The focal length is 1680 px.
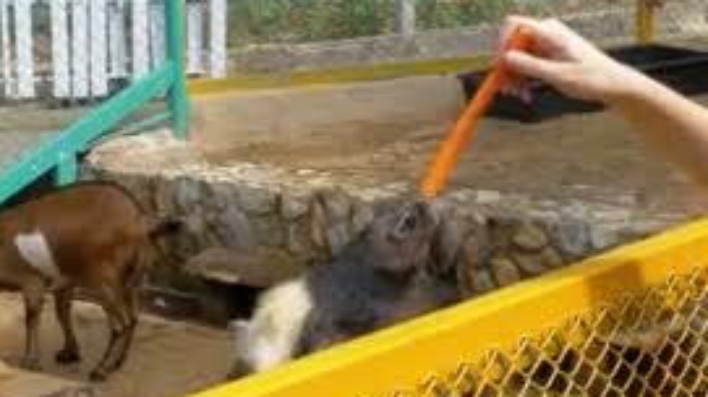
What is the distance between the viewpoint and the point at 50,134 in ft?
28.2

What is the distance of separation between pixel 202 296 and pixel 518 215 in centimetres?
191

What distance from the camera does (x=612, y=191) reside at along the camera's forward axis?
23.3 ft

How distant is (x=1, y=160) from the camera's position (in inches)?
325

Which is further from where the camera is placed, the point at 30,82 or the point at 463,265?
the point at 30,82

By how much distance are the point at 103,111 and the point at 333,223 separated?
1744 millimetres

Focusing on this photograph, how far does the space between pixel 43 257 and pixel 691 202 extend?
2638 millimetres

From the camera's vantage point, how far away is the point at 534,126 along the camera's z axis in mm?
8851

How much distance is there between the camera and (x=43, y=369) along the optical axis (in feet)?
23.7

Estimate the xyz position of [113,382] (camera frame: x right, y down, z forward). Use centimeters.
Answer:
(-97, 75, 688)

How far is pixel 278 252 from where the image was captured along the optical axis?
774 centimetres

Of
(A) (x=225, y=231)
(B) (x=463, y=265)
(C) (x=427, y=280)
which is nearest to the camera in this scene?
(C) (x=427, y=280)

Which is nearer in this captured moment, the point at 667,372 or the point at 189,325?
the point at 667,372

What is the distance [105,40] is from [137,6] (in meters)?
0.25

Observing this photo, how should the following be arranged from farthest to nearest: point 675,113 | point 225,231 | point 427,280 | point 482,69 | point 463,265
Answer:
1. point 482,69
2. point 225,231
3. point 463,265
4. point 427,280
5. point 675,113

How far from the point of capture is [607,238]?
6466mm

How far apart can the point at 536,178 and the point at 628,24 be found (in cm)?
585

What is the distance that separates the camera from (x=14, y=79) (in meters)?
9.46

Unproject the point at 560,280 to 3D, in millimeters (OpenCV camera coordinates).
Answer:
(231, 92, 1871)

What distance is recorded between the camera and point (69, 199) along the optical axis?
6.98 metres

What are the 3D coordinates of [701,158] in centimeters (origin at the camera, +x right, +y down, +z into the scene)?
(41, -5, 198)

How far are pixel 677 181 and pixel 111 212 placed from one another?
7.99 feet

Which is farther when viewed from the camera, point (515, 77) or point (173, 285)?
point (173, 285)
